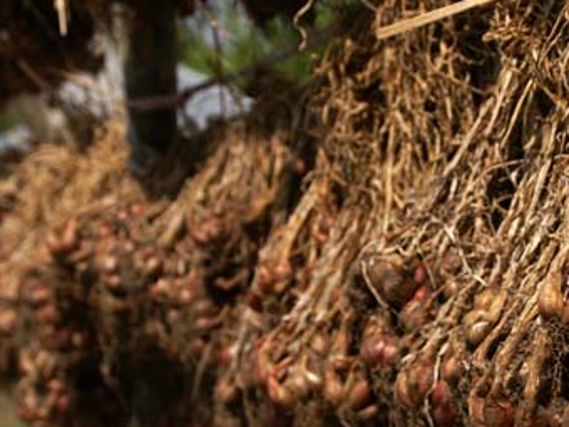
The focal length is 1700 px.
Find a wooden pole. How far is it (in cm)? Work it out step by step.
Location: (149, 87)
Endpoints: (144, 180), (153, 12)
Apparent size = √((153 - 144)² + (180 - 12)²) = 168 px
Actual size ≈ 29.3 cm
Distance = focal length × actual size / apparent size = 1700 × 29.3 / 168 = 296.5 cm
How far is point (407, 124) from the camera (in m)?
2.358
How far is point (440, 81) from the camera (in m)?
2.343
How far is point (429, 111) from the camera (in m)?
2.374
